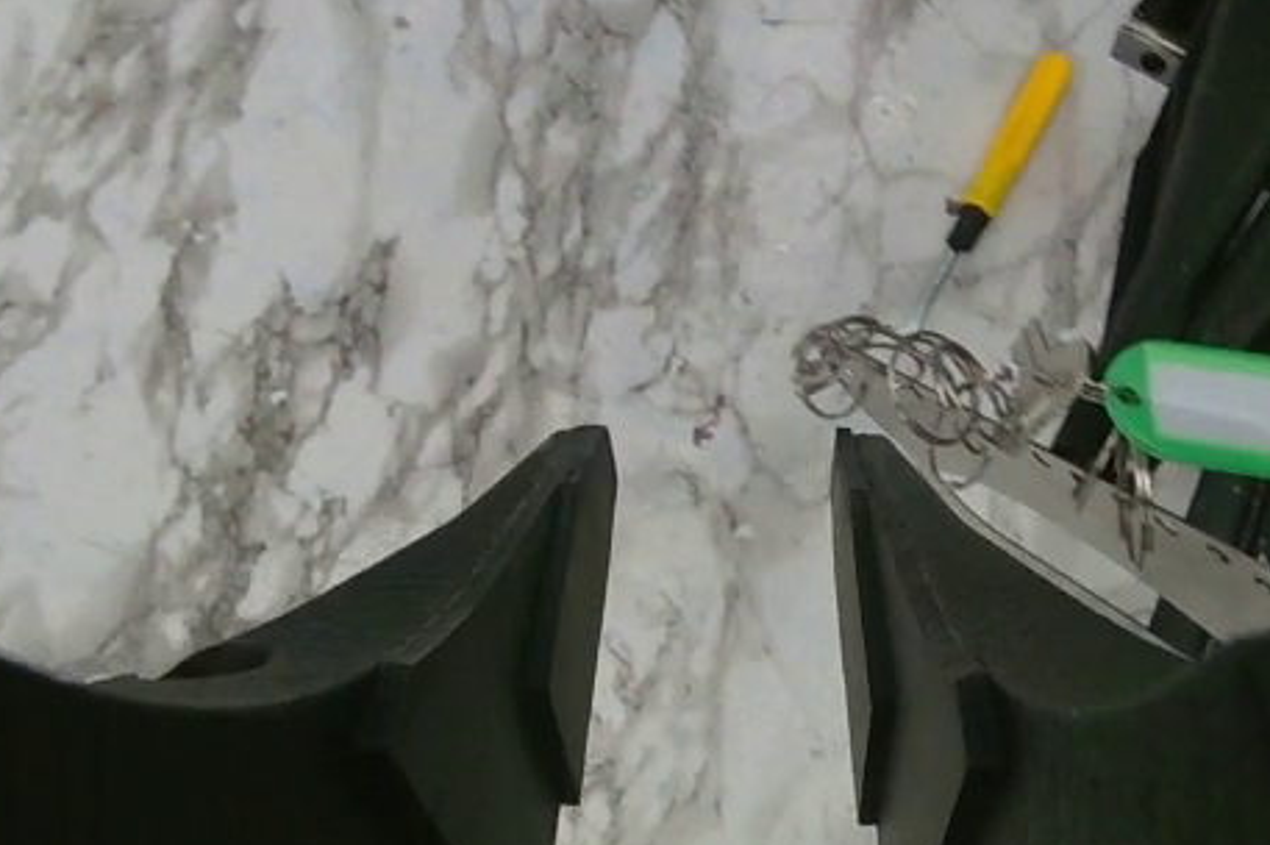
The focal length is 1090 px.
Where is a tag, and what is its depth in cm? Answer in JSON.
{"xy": [1251, 412], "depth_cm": 17.1}
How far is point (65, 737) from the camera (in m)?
0.04
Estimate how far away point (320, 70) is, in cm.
52.1
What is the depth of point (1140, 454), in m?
0.19
